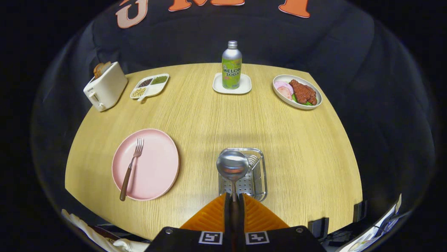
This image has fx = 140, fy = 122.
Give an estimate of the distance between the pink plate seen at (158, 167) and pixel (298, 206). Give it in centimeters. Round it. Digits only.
34
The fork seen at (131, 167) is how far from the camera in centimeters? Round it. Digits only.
28
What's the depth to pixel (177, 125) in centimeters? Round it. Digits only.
39
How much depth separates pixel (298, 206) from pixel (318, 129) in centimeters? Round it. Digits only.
14
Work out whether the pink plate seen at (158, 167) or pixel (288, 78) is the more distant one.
pixel (288, 78)
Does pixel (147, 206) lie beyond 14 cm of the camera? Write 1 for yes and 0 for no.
1
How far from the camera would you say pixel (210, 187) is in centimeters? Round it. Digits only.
27
